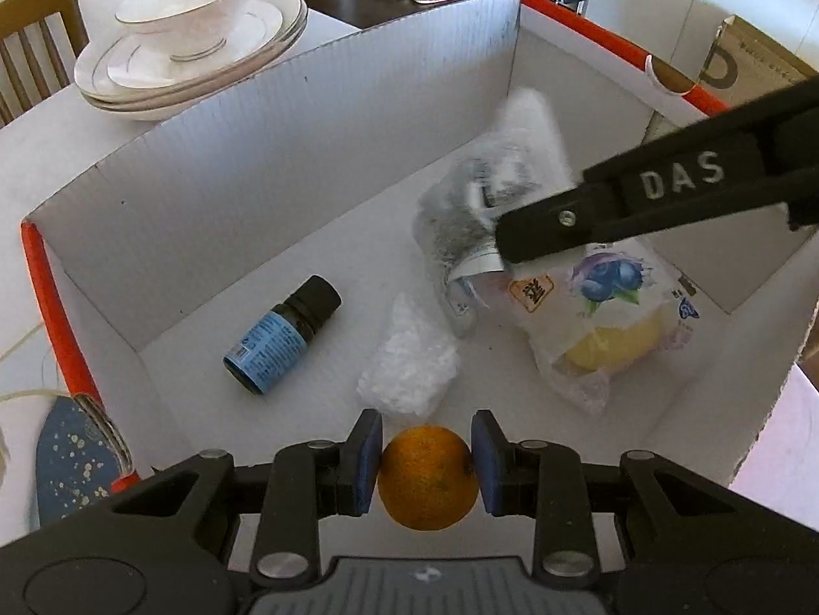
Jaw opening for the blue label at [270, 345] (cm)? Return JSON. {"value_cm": 3.0}
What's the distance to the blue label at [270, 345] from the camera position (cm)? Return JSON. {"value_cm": 20.4}
